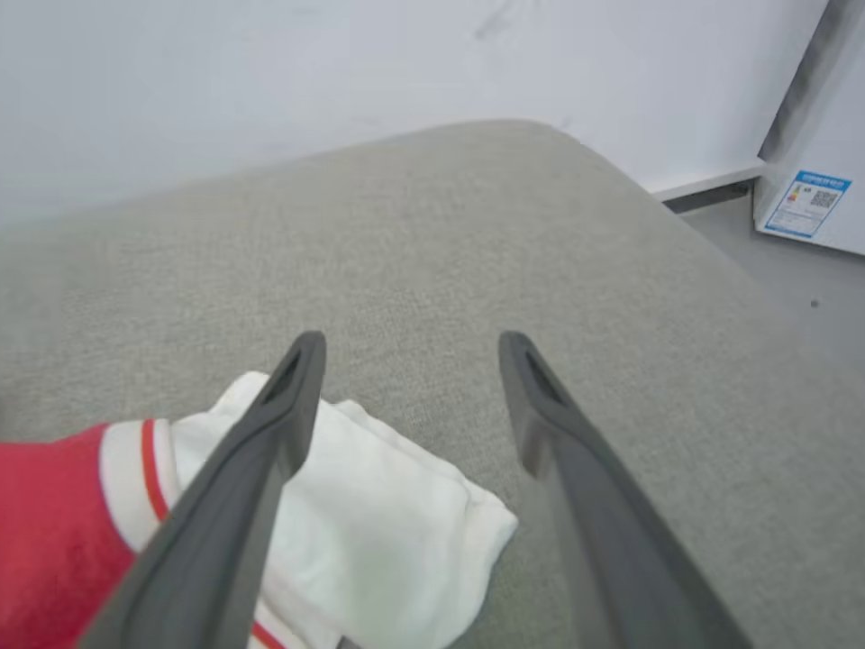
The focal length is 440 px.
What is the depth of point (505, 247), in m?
0.263
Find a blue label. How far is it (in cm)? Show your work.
Pixel: (807, 202)
Edge pixels: (786, 234), (826, 175)
Span in the image = √((826 - 786)² + (234 - 175)²) = 71 px
Actual span ≈ 11.2 cm
Depth = focal length · actual span / span in the image = 440 · 11.2 / 71 = 69.4 cm
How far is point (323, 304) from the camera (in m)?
0.238
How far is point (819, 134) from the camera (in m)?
0.650
